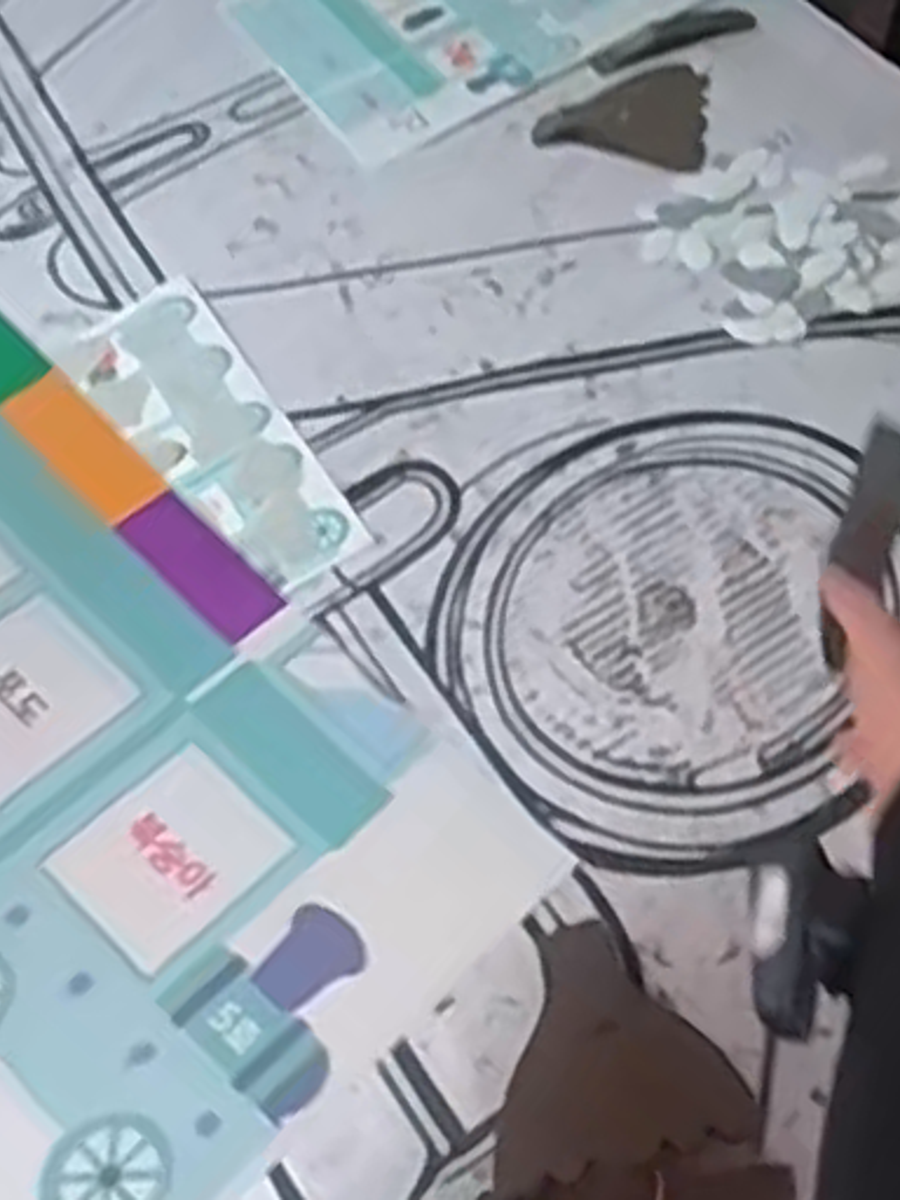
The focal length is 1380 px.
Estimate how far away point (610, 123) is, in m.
1.335
